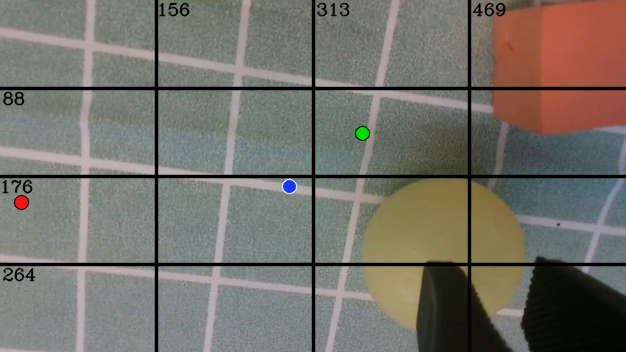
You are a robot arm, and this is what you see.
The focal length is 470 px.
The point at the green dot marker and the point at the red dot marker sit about 12.1 cm from each other.
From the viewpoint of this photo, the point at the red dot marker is 16.4 cm away.
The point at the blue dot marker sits 17.0 cm from the camera.
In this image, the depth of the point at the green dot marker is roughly 16.7 cm.
